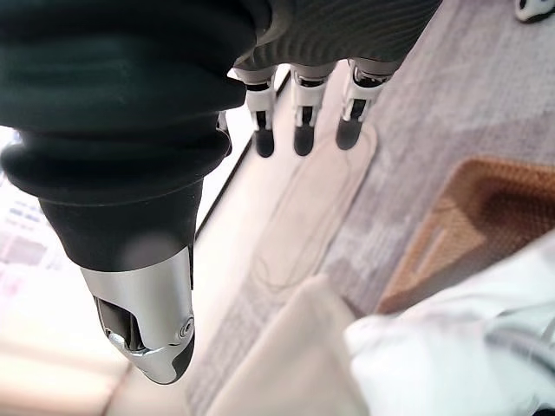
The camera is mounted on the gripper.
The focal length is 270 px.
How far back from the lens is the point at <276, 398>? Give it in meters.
0.341m.

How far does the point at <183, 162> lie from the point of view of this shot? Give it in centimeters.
5.8cm.

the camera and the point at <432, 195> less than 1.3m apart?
Yes.

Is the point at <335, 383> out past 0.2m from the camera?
Yes.

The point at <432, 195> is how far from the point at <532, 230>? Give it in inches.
13.4in.

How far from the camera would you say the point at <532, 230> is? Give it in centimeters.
41.0cm.

